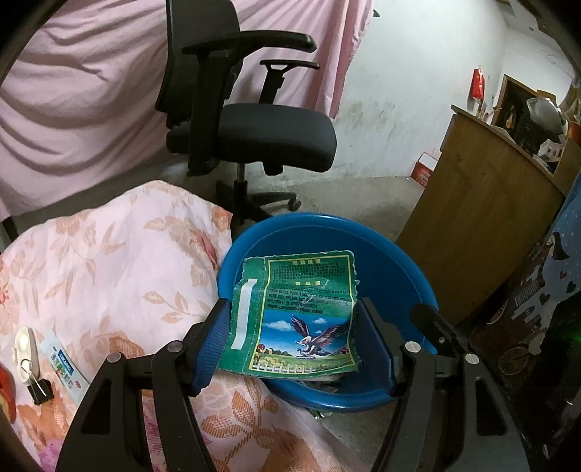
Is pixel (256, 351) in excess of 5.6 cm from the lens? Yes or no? Yes
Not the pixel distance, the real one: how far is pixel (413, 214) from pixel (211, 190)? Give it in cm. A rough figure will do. 89 cm or so.
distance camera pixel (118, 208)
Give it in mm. It's about 163 mm away.
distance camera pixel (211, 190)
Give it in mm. Somewhere near 1026 mm.
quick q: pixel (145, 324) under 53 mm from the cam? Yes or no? No
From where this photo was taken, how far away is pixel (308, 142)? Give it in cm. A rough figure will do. Looks like 42 cm.
